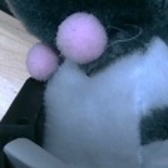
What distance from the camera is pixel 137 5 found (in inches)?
2.81

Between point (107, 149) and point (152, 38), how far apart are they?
0.089 ft

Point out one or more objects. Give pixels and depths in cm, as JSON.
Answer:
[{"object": "plush toy", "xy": [137, 40], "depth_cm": 7.2}]

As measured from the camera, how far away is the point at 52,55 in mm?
88

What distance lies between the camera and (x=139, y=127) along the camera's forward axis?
70mm

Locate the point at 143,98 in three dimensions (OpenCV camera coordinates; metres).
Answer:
(0.013, 0.003, 0.070)

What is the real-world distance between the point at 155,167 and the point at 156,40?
0.093 feet

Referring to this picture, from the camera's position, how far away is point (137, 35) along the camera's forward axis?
73 mm

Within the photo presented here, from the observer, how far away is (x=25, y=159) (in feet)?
0.232

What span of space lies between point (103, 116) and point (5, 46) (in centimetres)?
19.3

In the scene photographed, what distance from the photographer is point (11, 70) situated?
253 millimetres

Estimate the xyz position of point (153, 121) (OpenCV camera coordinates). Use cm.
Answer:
(1.5, 0.8, 7.0)

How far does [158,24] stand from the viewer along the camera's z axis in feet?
0.236

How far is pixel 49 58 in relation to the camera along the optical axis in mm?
88
